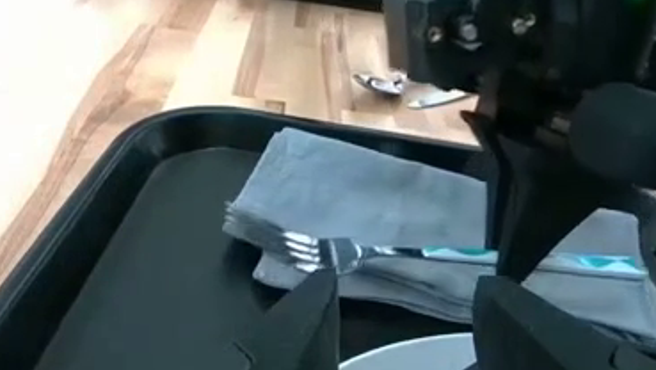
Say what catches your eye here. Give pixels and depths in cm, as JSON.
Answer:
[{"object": "fork", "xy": [347, 251], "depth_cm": 30.3}]

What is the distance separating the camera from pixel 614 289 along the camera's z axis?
0.305m

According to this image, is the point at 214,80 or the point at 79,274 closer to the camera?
the point at 79,274

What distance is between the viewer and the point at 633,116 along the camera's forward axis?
179 mm

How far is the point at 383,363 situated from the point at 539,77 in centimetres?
13.4

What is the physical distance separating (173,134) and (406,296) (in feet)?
0.617

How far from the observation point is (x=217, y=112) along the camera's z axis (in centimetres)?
39.5

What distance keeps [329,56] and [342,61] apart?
14 mm

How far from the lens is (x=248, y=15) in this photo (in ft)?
2.019

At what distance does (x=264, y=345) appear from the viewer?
7.4cm

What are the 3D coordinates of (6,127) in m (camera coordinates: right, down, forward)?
(-0.205, -0.037, 0.376)

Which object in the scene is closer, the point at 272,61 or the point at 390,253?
the point at 390,253

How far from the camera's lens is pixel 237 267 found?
300 mm

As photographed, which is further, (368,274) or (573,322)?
(368,274)

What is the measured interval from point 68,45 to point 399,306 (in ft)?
1.209

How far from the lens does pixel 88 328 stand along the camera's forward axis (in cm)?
25.7

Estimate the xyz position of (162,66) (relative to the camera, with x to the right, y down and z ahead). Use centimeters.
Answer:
(-13.6, -9.7, 48.2)

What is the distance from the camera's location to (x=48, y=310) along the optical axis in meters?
0.250
